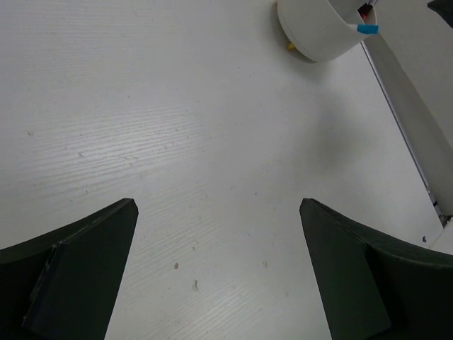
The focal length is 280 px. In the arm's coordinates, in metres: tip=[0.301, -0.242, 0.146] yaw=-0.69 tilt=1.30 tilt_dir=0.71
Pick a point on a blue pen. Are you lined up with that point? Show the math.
Blue pen: pixel (364, 28)
Where the gripper would land if lowered straight down: (147, 235)
Offset right in the image ≈ 0.258 m
Offset up in the image ≈ 0.301 m
Image right, in the arm's axes = (cos(yaw), sin(yaw)) = (cos(-0.69), sin(-0.69)) = (0.771, -0.637)
Image up, in the arm's axes = (-sin(yaw), cos(yaw)) = (0.637, 0.771)
Move = offset right × image right + offset up × image up = 0.258 × (0.771, -0.637) + 0.301 × (0.637, 0.771) = (0.391, 0.068) m
Goal = tip + move = (0.301, -0.242) + (0.391, 0.068) = (0.692, -0.174) m
Distance to move = √(0.391² + 0.068²) = 0.397 m
Lined up (within 0.02 m)? 0.397 ≥ 0.02, so no
